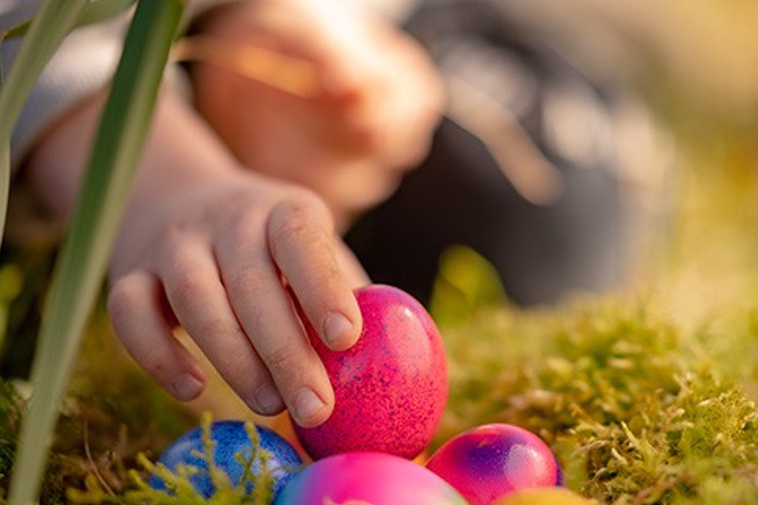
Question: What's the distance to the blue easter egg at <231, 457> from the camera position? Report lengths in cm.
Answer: The depth is 55.6 centimetres.

